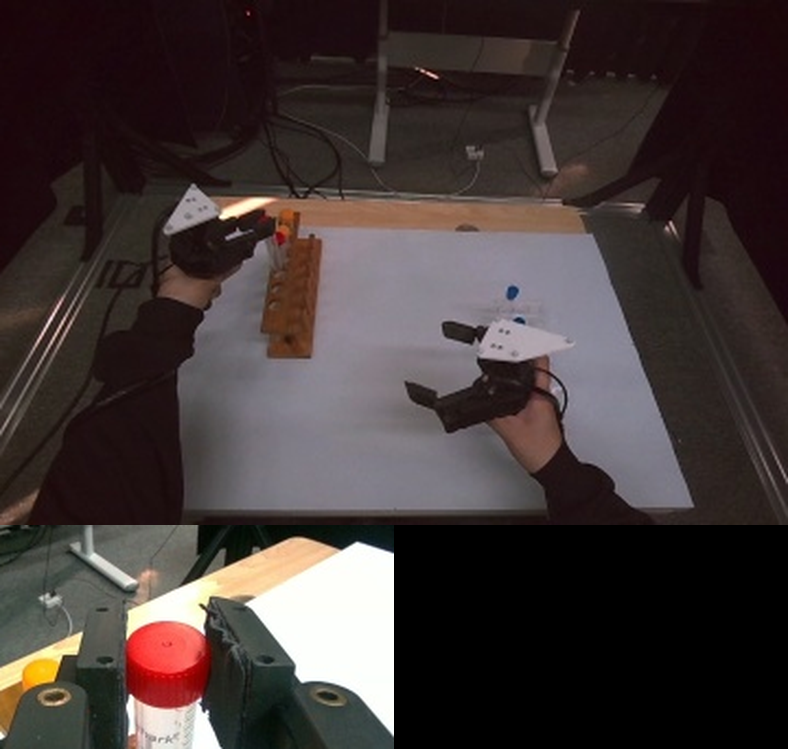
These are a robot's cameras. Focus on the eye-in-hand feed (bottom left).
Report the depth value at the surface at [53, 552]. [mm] around 1900 millimeters
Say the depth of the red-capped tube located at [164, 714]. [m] around 0.091 meters
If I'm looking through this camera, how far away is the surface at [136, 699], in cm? around 9.1 centimeters
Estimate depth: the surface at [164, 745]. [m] around 0.097 meters
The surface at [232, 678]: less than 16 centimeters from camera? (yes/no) yes
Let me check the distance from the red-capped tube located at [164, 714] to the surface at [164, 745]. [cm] around 1.1 centimeters
